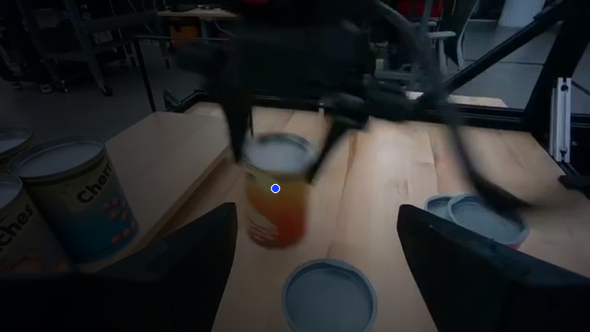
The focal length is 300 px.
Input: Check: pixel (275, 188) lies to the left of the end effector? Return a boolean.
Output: True
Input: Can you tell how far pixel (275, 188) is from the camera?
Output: Roughly 10.1 inches from the viewpoint.
